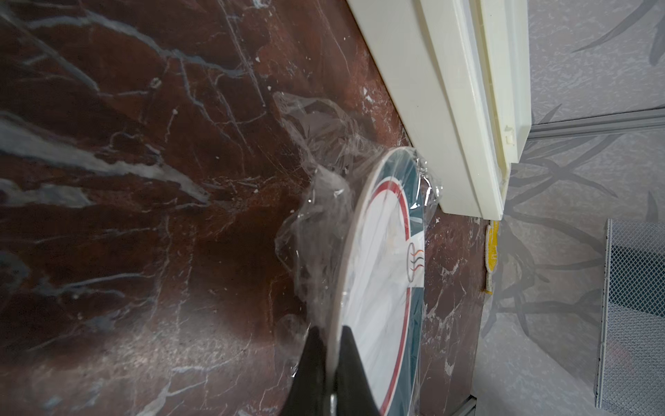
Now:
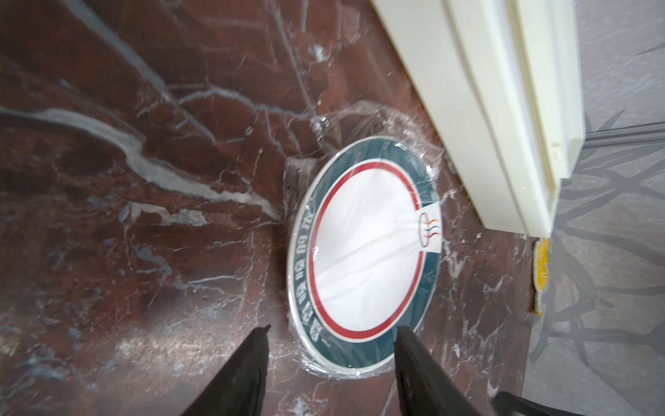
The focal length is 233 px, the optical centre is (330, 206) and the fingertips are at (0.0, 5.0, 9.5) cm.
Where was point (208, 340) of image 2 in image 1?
[102, 360]
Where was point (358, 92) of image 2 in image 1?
[308, 54]
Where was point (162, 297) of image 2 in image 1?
[17, 309]
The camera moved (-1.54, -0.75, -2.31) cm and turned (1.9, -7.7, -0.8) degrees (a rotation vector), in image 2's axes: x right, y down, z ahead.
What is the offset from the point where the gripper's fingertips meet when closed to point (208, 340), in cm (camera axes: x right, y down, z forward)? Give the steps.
Match in image 1: (102, 360)
Lens distortion: small
Without the rotation = (102, 360) rotated by (-1.9, 7.7, 0.8) degrees = (151, 351)
Disparity in x = 151 − 208 = -57 px
Pixels from centre = 151 − 330 = -179 px
Depth = (focal length × move right − pixels from centre × move ahead) / disparity = (233 × (-1.54) − (-179) × (-2.31)) / (-57) = (-358.82 − 413.49) / (-57) = -772.31 / (-57) = 13.5 cm
Right of the camera ≈ -7.1 cm
Down from the camera ≈ 7.3 cm
Offset = (right, down, depth) − fingertips = (-7.1, 7.3, 13.5) − (0.0, 5.0, 9.5) = (-7.1, 2.3, 4.0) cm
Between the fingers? no
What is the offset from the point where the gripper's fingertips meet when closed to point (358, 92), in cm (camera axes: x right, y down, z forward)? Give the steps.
Match in image 1: (308, 54)
Lens distortion: small
Without the rotation = (308, 54) rotated by (-1.9, 7.7, 0.8) degrees = (342, 65)
Disparity in y = 65 − 92 = -27 px
Pixels from centre = 65 − 206 = -141 px
Depth = (focal length × move down − pixels from centre × move ahead) / disparity = (233 × (-0.75) − (-141) × (-2.31)) / (-27) = (-174.75 − 325.71) / (-27) = -500.46 / (-27) = 18.5 cm
Right of the camera ≈ 2.2 cm
Down from the camera ≈ -8.6 cm
Offset = (right, down, depth) − fingertips = (2.2, -8.6, 18.5) − (0.0, 5.0, 9.5) = (2.2, -13.6, 9.0) cm
Between the fingers? no
